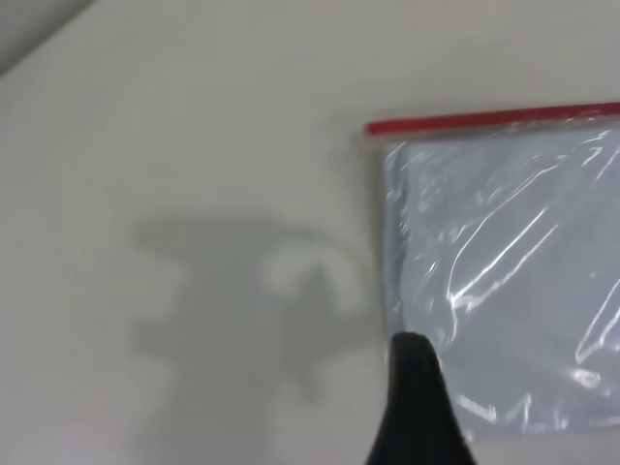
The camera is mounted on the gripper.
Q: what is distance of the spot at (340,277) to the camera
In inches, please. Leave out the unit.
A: 16.3
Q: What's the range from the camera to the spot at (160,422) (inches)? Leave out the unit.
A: 15.8
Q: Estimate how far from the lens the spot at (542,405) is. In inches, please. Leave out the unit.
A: 17.0
